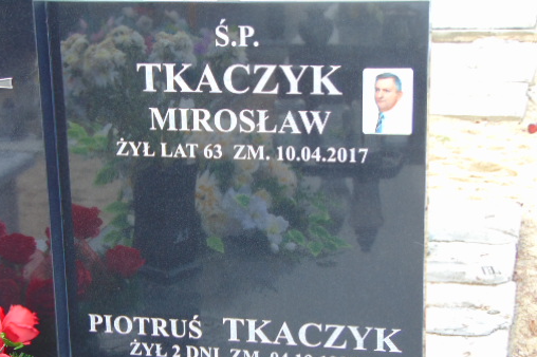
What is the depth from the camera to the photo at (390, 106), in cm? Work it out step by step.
Edge pixels: (387, 68), (387, 135)
True span across the view ~ 11.9 cm
Apparent span = 135 - 68 = 67 px
Focal length ~ 1390 px
Depth = focal length * true span / apparent span = 1390 * 11.9 / 67 = 246.9 cm
